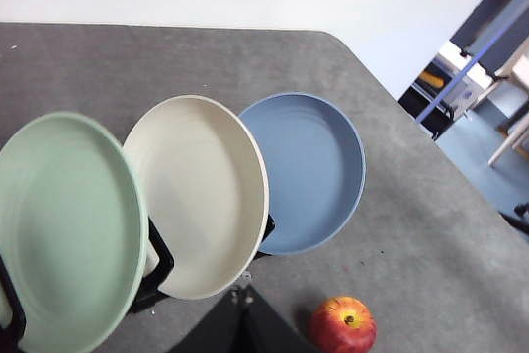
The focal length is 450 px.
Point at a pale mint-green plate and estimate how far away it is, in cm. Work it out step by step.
Pixel: (63, 210)
Opposite edges: (35, 120), (101, 343)
Span in the image = sqrt((101 - 35)**2 + (343 - 120)**2) = 233 px
Real span ~ 19.4 cm
Depth = focal length * real span / span in the image = 450 * 19.4 / 233 = 37.5 cm
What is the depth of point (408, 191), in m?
0.813
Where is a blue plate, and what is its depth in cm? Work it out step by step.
Pixel: (309, 144)
Opposite edges: (296, 93), (318, 245)
Span in the image = sqrt((318 - 296)**2 + (245 - 93)**2) = 154 px
Real span ~ 18.5 cm
Depth = focal length * real span / span in the image = 450 * 18.5 / 154 = 54.1 cm
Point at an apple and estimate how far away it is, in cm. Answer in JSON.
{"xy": [343, 328], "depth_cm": 49.5}
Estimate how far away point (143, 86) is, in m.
0.694
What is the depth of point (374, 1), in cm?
108.2
